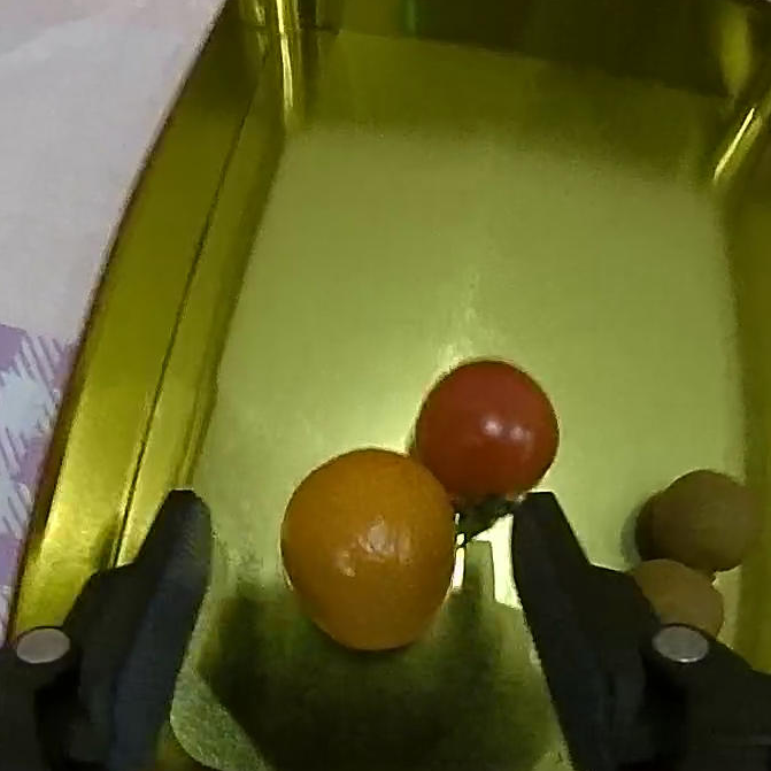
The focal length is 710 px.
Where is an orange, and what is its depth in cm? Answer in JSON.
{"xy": [369, 523], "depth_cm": 12.8}
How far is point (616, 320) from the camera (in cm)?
17.9
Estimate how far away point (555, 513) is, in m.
0.106
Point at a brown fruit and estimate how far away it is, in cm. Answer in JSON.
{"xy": [701, 523], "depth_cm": 13.7}
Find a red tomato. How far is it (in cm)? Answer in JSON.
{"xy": [484, 419], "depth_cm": 14.1}
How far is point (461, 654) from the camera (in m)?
0.145
